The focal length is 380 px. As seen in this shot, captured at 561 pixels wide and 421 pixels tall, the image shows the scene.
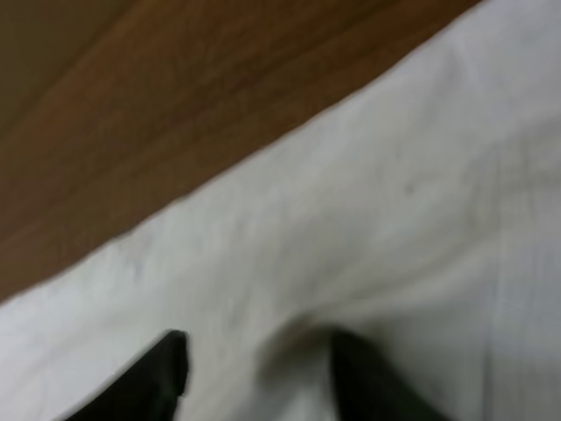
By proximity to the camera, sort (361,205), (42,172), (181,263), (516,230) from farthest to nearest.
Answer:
(42,172) → (181,263) → (361,205) → (516,230)

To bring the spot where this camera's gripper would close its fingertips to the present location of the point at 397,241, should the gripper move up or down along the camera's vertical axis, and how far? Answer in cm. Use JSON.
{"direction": "up", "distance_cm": 2.6}

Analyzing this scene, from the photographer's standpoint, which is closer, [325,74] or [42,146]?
[325,74]

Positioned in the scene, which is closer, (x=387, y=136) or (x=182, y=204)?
(x=387, y=136)

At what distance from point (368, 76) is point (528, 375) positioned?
89mm

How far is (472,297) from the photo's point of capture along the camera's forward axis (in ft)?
0.299

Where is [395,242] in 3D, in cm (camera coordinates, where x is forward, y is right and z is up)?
(10.4, 3.1, -0.9)

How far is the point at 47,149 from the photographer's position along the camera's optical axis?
233 mm

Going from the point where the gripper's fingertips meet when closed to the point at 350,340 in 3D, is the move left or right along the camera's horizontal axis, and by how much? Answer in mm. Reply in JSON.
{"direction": "right", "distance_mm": 21}

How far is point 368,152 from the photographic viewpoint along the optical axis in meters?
0.113

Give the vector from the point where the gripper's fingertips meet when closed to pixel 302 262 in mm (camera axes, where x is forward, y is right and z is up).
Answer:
(23, 12, 19)

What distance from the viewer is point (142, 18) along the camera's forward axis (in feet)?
0.671

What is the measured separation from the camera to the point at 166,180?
162mm

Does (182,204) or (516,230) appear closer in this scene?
(516,230)

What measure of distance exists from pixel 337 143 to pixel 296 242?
0.110 feet

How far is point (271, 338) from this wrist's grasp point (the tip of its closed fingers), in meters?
0.023

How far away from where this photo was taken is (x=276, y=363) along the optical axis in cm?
11.4

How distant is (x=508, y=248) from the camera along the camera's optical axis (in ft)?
0.294

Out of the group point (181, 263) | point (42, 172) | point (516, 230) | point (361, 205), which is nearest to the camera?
point (516, 230)

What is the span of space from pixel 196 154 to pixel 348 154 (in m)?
0.067

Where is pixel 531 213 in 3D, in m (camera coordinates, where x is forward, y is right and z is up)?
(0.089, 0.057, -0.001)

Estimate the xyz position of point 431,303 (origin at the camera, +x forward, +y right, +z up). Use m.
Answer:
(0.096, 0.037, -0.023)

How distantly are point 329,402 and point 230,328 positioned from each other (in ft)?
0.130

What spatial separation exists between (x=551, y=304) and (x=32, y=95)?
317 mm

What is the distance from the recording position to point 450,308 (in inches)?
3.67

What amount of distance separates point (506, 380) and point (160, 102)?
16.6 cm

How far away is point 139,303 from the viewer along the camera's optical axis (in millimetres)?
153
